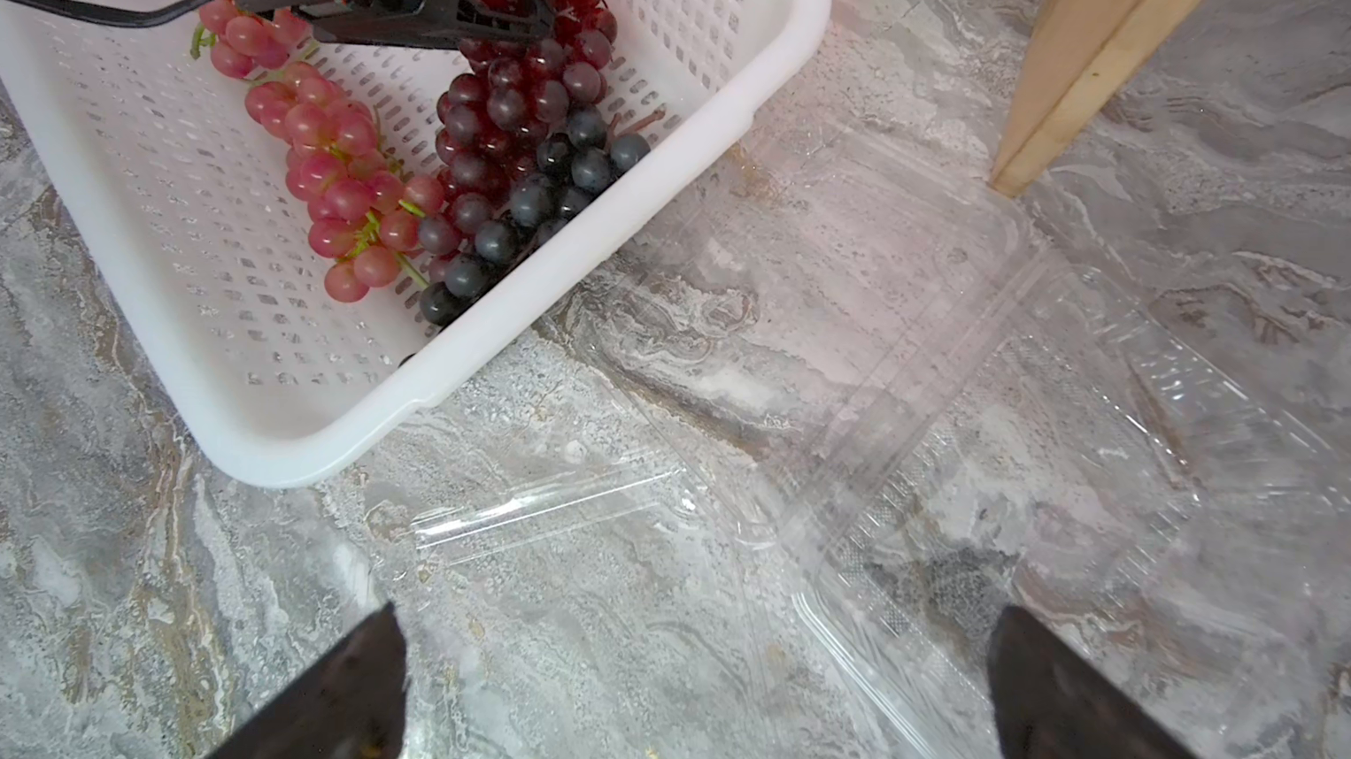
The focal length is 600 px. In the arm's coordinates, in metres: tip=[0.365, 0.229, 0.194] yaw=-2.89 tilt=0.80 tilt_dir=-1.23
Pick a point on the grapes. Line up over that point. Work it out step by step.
Grapes: at (516, 87)
Spot straight below the gripper: (723, 568)
Error right in the image ≈ -0.094 m
Error up in the image ≈ 0.199 m
Image right, in the arm's axes = (cos(yaw), sin(yaw)) = (cos(-2.89), sin(-2.89)) = (-0.969, -0.249)
Image up, in the arm's axes = (-sin(yaw), cos(yaw)) = (0.249, -0.969)
Move = error right × image right + error up × image up = -0.094 × (-0.969, -0.249) + 0.199 × (0.249, -0.969) = (0.141, -0.169) m
Target = tip + move = (0.365, 0.229) + (0.141, -0.169) = (0.506, 0.060) m
Length of the move = √(0.141² + (-0.169)²) = 0.220 m
Already lined up (within 0.02 m)? 0.220 ≥ 0.02, so no
